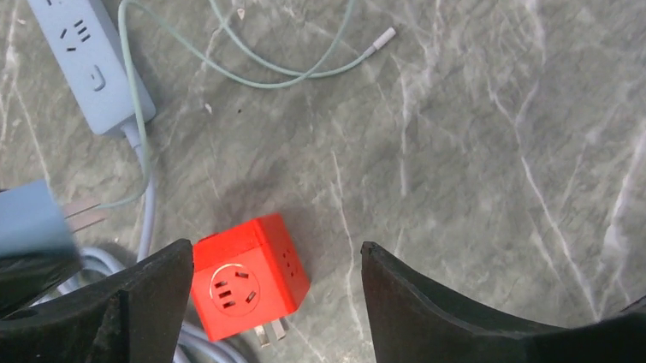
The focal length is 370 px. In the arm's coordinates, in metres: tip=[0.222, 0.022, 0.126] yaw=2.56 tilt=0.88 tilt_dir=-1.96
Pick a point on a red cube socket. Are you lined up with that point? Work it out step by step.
Red cube socket: pixel (251, 283)
Going straight down, the gripper lands at: (320, 224)
Gap right in the picture ≈ -0.030 m
Gap up in the picture ≈ -0.031 m
Picture right, in the arm's axes = (cos(yaw), sin(yaw)) = (cos(2.56), sin(2.56)) = (-0.836, 0.549)
Picture up, in the arm's axes = (-sin(yaw), cos(yaw)) = (-0.549, -0.836)
Move = gap right * picture right + gap up * picture up = -0.030 * (-0.836, 0.549) + (-0.031) * (-0.549, -0.836) = (0.042, 0.009) m
Goal = tip + move = (0.222, 0.022) + (0.042, 0.009) = (0.264, 0.031) m
Length of the move = sqrt(0.042^2 + 0.009^2) = 0.043 m
Lined up (within 0.02 m)? 0.043 >= 0.02, so no
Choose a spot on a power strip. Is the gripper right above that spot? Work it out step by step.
Power strip: pixel (73, 18)
Going straight down, the gripper lands at: (320, 224)
Gap right in the picture ≈ -0.178 m
Gap up in the picture ≈ 0.150 m
Picture right, in the arm's axes = (cos(yaw), sin(yaw)) = (cos(2.56), sin(2.56)) = (-0.836, 0.549)
Picture up, in the arm's axes = (-sin(yaw), cos(yaw)) = (-0.549, -0.836)
Move = gap right * picture right + gap up * picture up = -0.178 * (-0.836, 0.549) + 0.150 * (-0.549, -0.836) = (0.066, -0.223) m
Goal = tip + move = (0.222, 0.022) + (0.066, -0.223) = (0.288, -0.201) m
Length of the move = sqrt(0.066^2 + (-0.223)^2) = 0.233 m
Lined up (within 0.02 m)? 0.233 >= 0.02, so no
